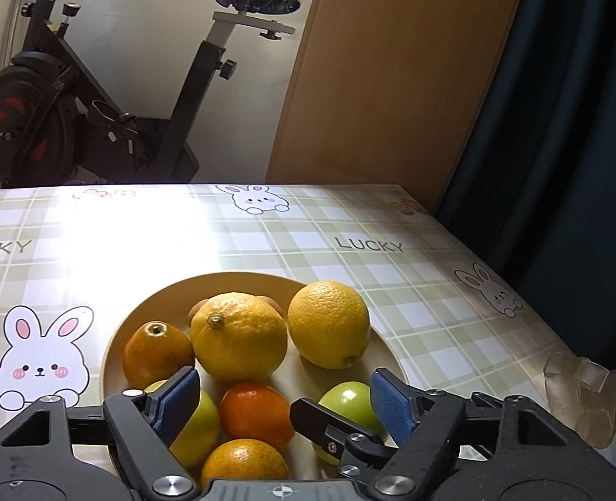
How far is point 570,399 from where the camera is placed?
10.93 inches

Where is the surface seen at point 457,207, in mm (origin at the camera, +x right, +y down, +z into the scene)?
(269, -80, 639)

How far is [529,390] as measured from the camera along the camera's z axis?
0.303 meters

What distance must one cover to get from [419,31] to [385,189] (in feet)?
0.911

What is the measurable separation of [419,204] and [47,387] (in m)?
0.591

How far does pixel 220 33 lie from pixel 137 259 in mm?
737

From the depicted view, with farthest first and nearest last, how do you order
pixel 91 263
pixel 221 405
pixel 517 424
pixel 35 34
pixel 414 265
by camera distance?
pixel 35 34 → pixel 414 265 → pixel 91 263 → pixel 221 405 → pixel 517 424

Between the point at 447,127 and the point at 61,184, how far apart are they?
113.0 cm

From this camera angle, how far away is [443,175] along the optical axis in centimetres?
64.1

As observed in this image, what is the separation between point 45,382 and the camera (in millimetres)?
187

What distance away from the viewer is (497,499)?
0.049m

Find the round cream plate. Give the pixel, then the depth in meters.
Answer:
[170,298], 0.251 meters

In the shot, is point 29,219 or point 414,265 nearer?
point 29,219

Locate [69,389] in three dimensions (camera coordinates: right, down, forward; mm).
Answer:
(-149, 84, 190)

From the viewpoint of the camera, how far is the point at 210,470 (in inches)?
5.85

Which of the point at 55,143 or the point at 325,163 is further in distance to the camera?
the point at 55,143

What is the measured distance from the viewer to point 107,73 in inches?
43.76

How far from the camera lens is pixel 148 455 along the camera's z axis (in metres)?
0.065
